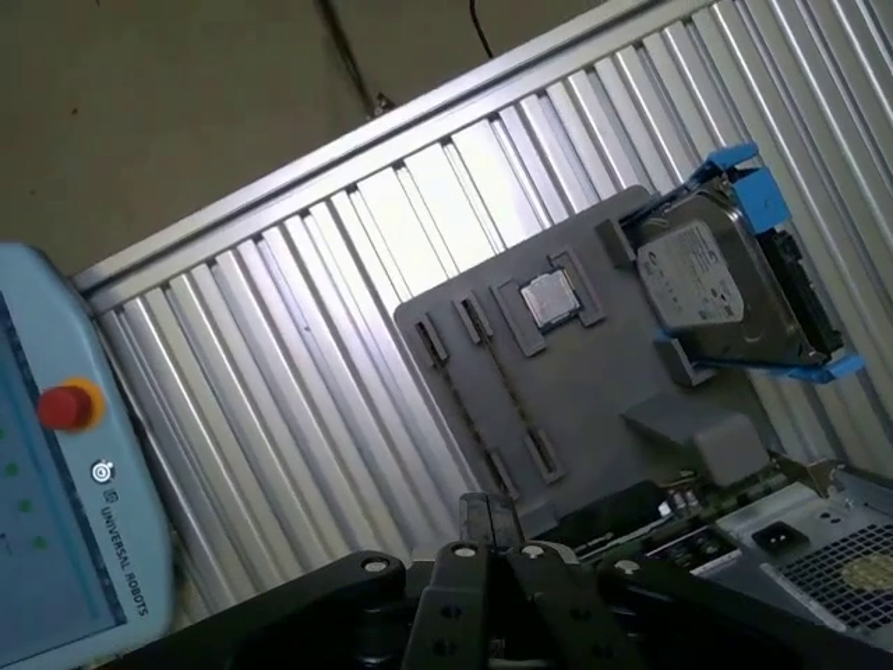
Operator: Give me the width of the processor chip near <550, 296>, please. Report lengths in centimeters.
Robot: 3.4
